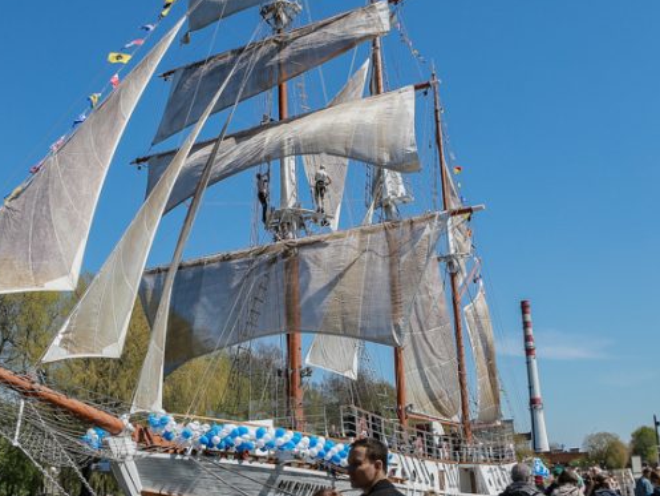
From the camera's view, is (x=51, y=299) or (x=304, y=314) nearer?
(x=304, y=314)

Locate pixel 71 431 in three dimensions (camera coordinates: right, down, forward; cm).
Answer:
(-535, 377, 1743)

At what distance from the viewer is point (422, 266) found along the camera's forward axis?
29.5 metres

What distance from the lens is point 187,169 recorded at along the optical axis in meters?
33.3

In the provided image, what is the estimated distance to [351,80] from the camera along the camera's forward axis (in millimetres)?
40403

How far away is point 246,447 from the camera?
1631 centimetres

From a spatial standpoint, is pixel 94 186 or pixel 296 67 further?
pixel 296 67

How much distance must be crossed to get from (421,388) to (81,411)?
2320cm

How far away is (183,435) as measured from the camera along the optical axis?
16.3 metres

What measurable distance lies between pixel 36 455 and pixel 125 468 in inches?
131

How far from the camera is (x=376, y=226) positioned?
3039 cm

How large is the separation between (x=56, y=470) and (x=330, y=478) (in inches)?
247

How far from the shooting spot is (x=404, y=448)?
22754 mm

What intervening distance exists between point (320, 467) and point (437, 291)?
1806 cm

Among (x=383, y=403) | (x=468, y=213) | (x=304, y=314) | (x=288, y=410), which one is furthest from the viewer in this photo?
(x=383, y=403)

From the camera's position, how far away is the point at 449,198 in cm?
4516

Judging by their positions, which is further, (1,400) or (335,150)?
(335,150)

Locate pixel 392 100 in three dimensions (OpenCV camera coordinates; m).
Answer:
(2.37, -5.63, 31.91)

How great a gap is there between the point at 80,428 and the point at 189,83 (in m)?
21.5

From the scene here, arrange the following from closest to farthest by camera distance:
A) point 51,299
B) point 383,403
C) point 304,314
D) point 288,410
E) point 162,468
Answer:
1. point 162,468
2. point 288,410
3. point 304,314
4. point 51,299
5. point 383,403

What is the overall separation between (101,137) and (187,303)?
1267 cm

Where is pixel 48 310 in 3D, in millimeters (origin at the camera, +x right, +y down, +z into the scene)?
(-14503, 3194, 43152)

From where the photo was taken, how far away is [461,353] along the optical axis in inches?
1631
